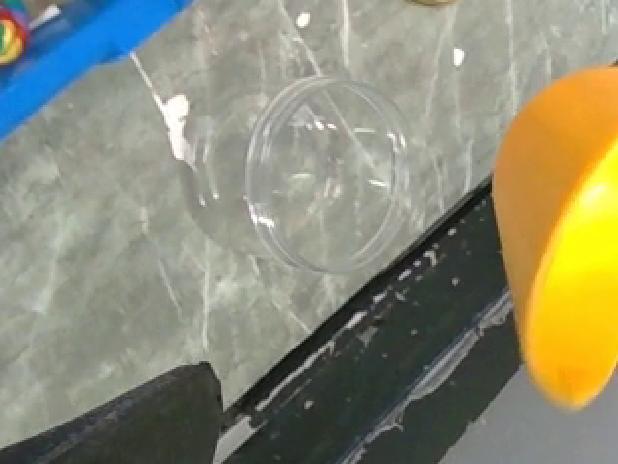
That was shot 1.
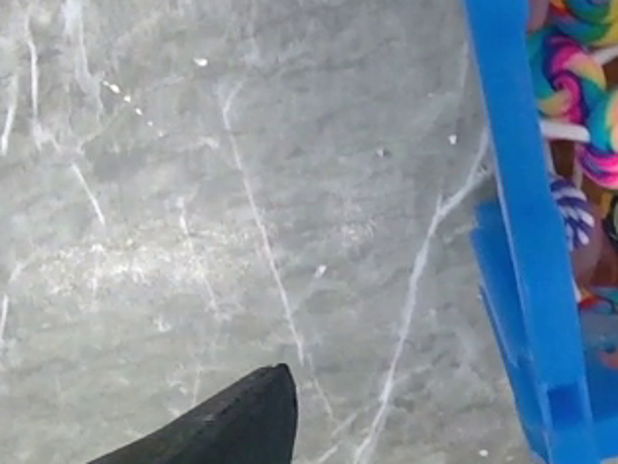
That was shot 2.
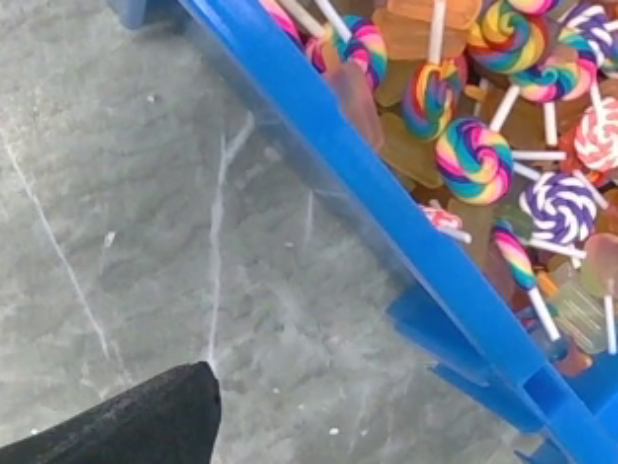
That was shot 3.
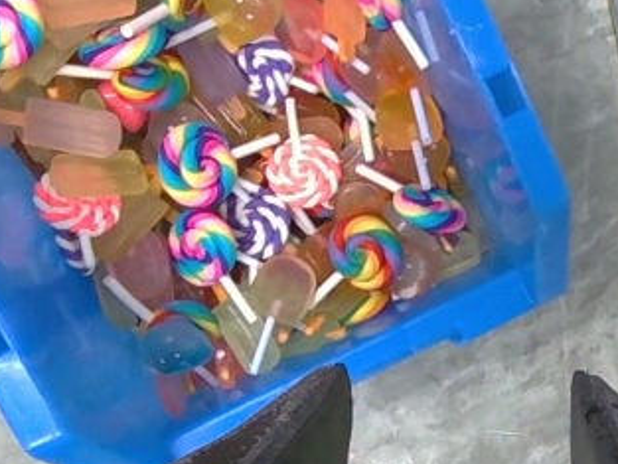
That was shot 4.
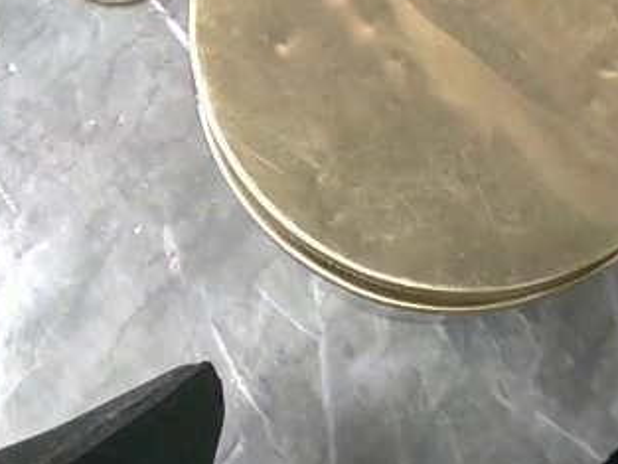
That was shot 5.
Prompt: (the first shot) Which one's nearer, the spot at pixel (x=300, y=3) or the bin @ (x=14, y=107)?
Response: bin @ (x=14, y=107)

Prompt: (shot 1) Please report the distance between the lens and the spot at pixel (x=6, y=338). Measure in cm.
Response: 35.4

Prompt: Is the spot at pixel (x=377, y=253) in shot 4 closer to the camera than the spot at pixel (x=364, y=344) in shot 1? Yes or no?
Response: yes

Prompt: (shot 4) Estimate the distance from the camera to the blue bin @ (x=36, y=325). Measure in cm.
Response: 24.2

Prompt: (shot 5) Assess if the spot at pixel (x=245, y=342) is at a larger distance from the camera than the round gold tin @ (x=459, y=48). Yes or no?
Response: yes

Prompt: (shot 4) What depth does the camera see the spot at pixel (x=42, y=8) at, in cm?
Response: 27.6

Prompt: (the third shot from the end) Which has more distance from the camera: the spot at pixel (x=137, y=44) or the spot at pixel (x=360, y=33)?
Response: spot at pixel (x=137, y=44)

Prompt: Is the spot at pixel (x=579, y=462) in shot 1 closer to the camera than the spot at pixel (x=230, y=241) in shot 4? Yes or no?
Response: no

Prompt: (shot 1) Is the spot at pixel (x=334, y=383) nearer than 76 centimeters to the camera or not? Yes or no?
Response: yes

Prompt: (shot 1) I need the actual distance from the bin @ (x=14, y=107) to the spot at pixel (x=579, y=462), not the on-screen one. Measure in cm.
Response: 46.6

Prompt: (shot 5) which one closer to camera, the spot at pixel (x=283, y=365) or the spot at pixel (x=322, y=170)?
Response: spot at pixel (x=322, y=170)

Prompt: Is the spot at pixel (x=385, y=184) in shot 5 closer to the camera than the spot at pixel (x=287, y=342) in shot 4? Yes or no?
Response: yes

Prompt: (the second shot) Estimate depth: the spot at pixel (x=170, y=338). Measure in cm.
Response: 30.4

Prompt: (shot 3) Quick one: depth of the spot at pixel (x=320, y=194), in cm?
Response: 29.7

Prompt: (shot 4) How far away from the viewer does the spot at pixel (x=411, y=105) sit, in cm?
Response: 27.6

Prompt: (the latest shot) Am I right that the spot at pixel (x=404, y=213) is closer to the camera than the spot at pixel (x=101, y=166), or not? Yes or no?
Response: yes

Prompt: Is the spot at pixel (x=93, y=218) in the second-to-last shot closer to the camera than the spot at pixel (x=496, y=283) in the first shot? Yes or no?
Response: yes

